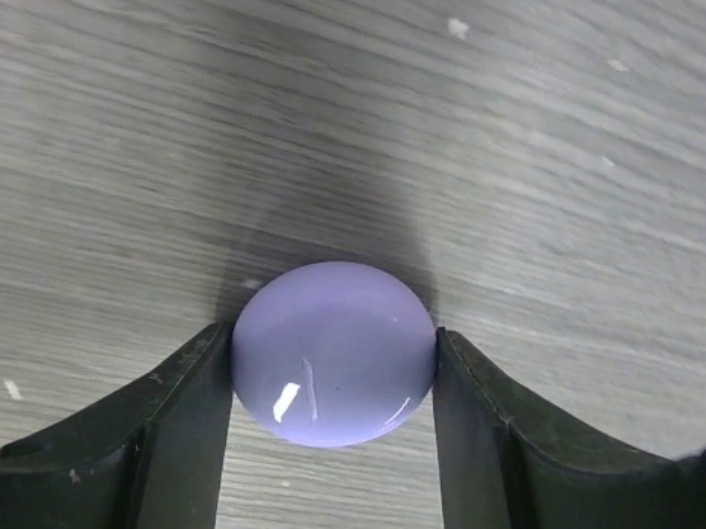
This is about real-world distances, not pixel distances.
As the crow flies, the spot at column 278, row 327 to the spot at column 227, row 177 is 3cm.
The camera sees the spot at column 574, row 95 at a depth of 13cm.
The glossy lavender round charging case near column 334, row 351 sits 13cm from the camera.
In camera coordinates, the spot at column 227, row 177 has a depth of 13cm.
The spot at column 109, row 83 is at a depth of 11cm.
